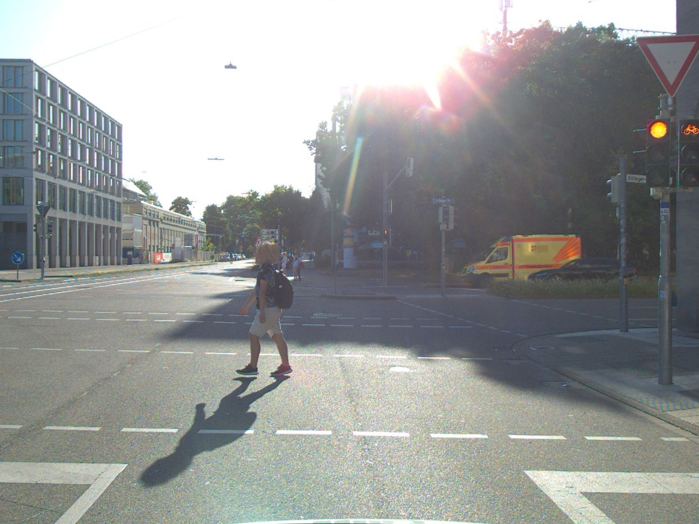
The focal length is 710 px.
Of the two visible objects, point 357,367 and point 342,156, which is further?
point 342,156

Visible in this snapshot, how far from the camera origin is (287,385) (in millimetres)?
8757

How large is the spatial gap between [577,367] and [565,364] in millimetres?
369

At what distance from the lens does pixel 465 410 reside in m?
7.47

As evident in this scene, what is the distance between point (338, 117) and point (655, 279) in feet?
97.8

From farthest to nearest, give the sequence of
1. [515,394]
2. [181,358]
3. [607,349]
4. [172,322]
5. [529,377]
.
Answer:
1. [172,322]
2. [607,349]
3. [181,358]
4. [529,377]
5. [515,394]

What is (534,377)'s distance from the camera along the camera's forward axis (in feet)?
32.1

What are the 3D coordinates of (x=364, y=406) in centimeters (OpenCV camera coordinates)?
(16, 150, 765)

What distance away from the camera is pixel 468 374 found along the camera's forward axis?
989 cm

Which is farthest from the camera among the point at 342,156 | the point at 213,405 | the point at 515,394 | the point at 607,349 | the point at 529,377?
the point at 342,156

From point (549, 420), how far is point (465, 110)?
1495 inches

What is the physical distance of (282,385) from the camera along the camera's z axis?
29.0ft

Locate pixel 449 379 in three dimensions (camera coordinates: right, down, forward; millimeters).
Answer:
(1337, 1498, 9493)

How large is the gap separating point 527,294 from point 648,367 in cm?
1489

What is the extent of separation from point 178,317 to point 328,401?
1041cm

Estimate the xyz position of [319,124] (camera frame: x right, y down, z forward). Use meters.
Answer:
(-2.23, -9.78, 52.50)

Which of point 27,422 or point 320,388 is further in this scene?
point 320,388

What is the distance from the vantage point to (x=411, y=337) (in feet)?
47.1

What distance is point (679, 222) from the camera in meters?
14.8

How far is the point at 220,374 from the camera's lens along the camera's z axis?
9365 millimetres

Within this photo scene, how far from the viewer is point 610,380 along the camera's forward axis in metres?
9.47

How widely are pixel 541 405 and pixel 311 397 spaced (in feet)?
8.42

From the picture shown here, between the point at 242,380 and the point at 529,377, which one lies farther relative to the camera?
the point at 529,377
